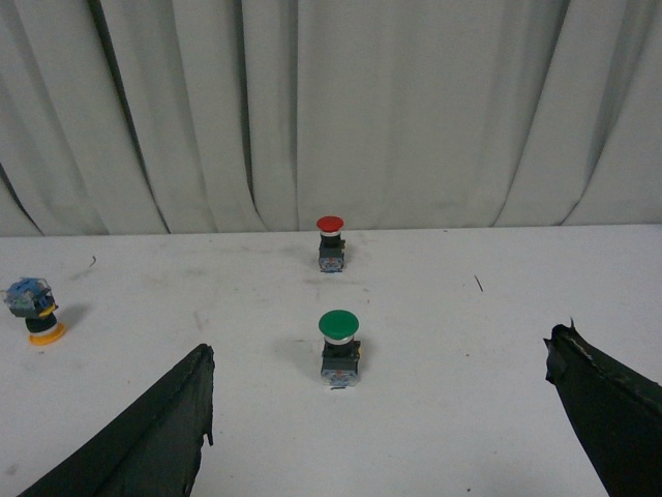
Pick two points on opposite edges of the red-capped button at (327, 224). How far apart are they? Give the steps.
Physical size ≈ 3.6 cm
Endpoints: (317, 224), (342, 224)
Size in pixels = 342 - 317 = 25 px
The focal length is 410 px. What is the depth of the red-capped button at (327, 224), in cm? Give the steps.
Distance from the camera = focal length * physical size / size in pixels = 410 * 3.6 / 25 = 59.0 cm
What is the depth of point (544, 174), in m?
0.635
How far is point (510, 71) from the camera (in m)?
0.554
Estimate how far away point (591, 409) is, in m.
0.085
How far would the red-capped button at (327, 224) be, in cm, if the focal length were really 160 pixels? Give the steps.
Distance from the camera = focal length * physical size / size in pixels = 160 * 3.6 / 25 = 23.0 cm
